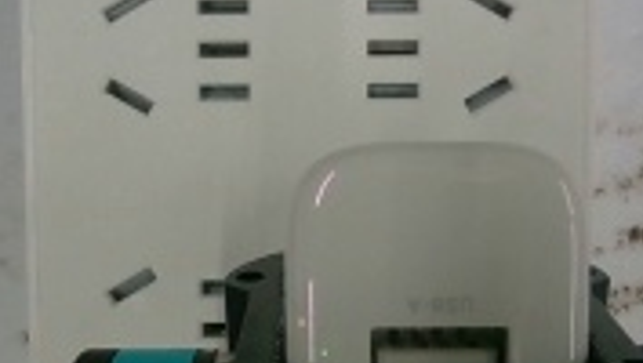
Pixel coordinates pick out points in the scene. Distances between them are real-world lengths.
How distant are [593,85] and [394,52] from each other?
0.049 m

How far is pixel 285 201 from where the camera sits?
0.393ft

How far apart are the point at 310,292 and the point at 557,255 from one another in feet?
0.085

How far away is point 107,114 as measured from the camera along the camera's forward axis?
0.398 feet

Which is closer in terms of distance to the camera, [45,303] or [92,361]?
[92,361]

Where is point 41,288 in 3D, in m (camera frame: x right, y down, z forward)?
(-0.043, 0.016, 0.120)

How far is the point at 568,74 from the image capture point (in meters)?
0.121

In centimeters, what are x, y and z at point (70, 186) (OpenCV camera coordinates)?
(-3.8, 0.1, 12.1)

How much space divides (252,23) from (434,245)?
2.16 inches

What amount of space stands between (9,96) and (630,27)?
11.6 cm

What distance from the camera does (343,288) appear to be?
0.267 feet

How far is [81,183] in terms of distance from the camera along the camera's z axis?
0.121 metres

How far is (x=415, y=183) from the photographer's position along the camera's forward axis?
0.268 ft

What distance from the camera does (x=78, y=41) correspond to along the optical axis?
122 millimetres

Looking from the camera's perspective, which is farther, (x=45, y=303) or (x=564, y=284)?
(x=45, y=303)

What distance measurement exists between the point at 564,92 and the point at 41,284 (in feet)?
0.277

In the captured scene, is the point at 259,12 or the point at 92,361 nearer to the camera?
the point at 92,361

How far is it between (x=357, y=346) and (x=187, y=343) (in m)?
0.045

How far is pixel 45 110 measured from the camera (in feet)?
0.399

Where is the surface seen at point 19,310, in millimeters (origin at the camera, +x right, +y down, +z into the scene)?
(-57, 25, 148)

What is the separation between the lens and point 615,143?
0.486ft
